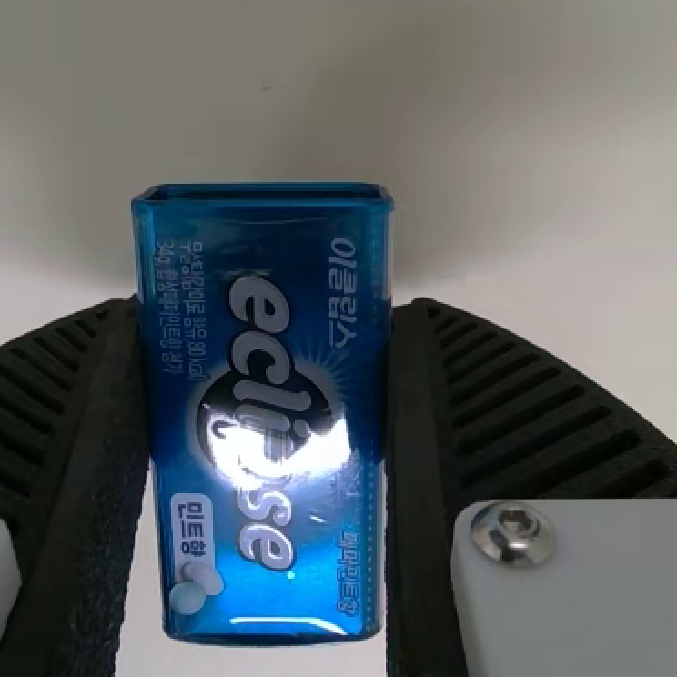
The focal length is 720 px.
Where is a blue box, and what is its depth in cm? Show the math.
Pixel: (270, 475)
Edge pixels: (262, 184), (262, 645)
Apparent size = 645 − 184 = 461 px
Physical size ≈ 7.4 cm
Distance from the camera = focal length × physical size ÷ apparent size = 720 × 7.4 ÷ 461 = 11.6 cm
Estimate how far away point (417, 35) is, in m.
0.147
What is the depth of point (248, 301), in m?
0.106
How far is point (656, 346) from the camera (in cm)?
16.4
